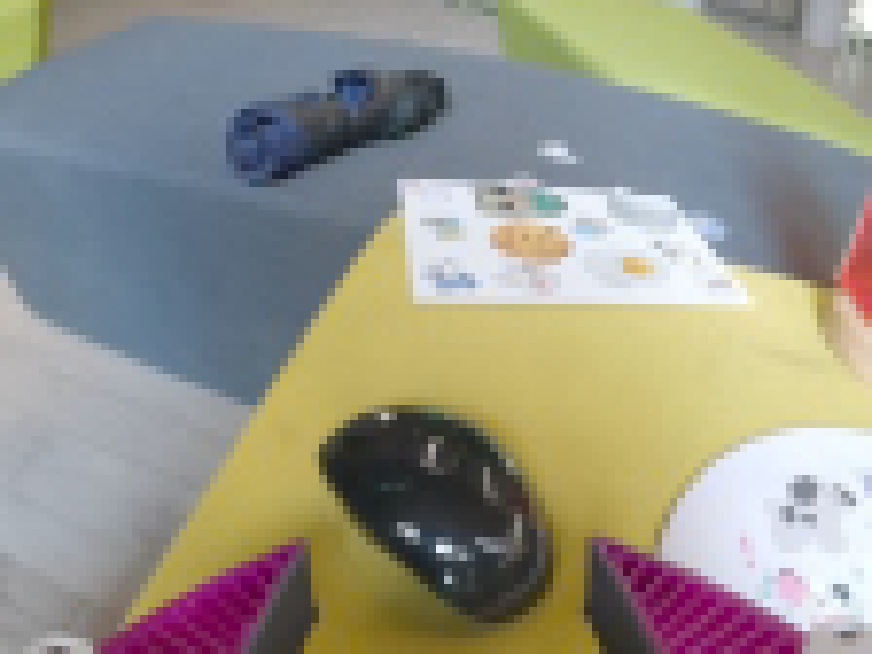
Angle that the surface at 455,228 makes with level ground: 2°
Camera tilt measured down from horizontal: 38°
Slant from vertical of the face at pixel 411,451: 88°
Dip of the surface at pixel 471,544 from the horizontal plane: 26°
